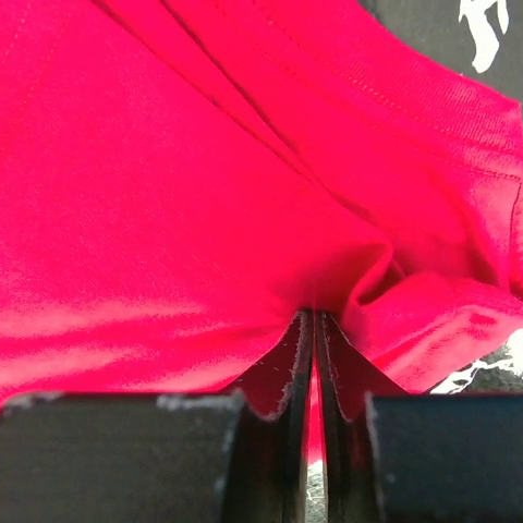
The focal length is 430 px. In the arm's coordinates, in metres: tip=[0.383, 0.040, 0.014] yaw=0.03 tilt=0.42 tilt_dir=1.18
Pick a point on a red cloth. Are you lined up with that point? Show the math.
Red cloth: at (196, 171)
Going straight down, the gripper lands at: (313, 321)
Gap right in the picture ≈ -0.031 m
Gap up in the picture ≈ 0.056 m
Picture right, in the arm's axes = (cos(yaw), sin(yaw)) = (cos(0.03), sin(0.03)) = (1.000, 0.030)
Picture up, in the arm's axes = (-sin(yaw), cos(yaw)) = (-0.030, 1.000)
Move = gap right × picture right + gap up × picture up = -0.031 × (1.000, 0.030) + 0.056 × (-0.030, 1.000) = (-0.033, 0.055) m
New position = tip + move = (0.383, 0.040) + (-0.033, 0.055) = (0.350, 0.095) m
Length of the move = √((-0.033)² + 0.055²) = 0.064 m
Lined up (within 0.02 m)? 0.064 ≥ 0.02, so no
